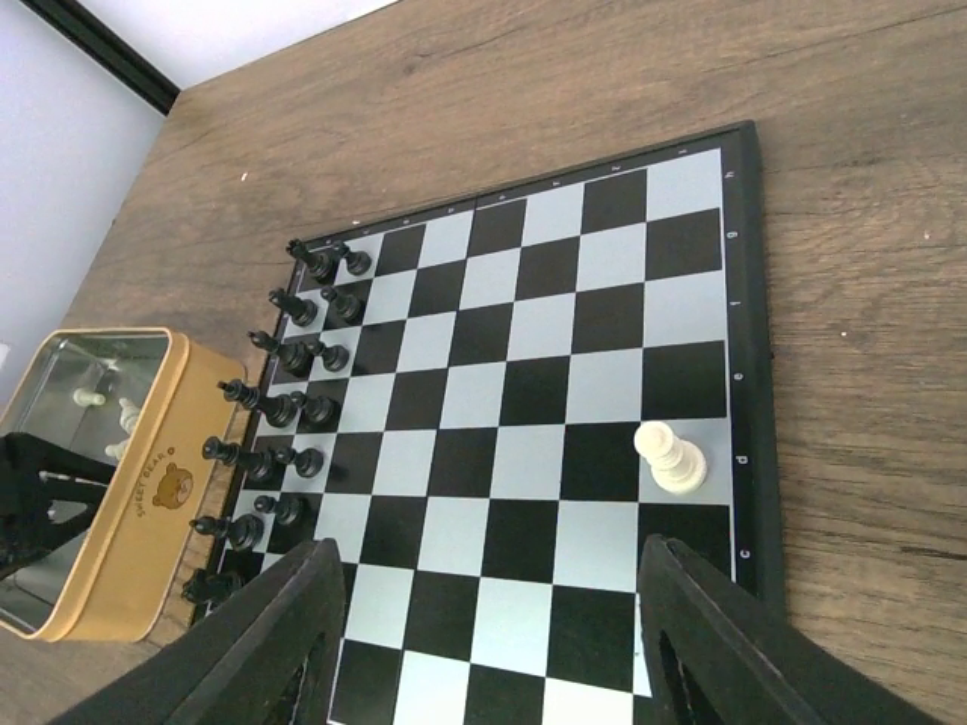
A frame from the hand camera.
How far from the tips of my gripper is the white pawn at (676, 461)? -> Approx. 11.4 cm
The board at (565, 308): left or right of the hand? -> Right
Still short of the tan tray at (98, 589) after the jaws advance 30 cm straight ahead? -> Nope
what's the side-to-side gap from the fingers to the tan tray -> 20.9 cm left
How far is the tan tray displaced vertically from the end effector's aim, in the end effector frame? -> 17.3 cm down
I need the approach-axis distance from the fingertips to the board. -> Approx. 18.3 cm
